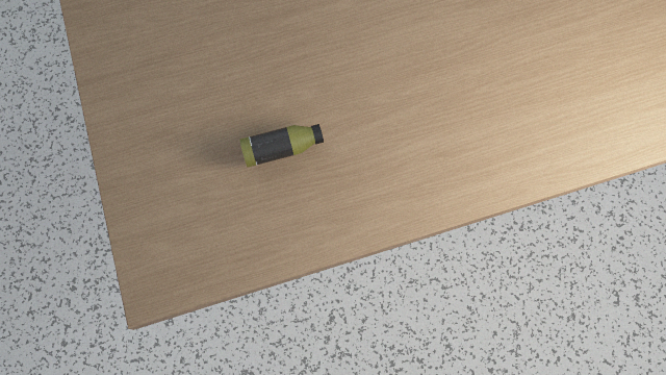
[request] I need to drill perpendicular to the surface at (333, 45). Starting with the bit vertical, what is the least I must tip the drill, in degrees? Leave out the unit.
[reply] 0
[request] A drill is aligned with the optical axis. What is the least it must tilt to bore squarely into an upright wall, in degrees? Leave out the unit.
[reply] 73
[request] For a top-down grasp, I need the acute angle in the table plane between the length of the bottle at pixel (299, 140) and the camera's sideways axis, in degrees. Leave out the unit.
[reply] 15
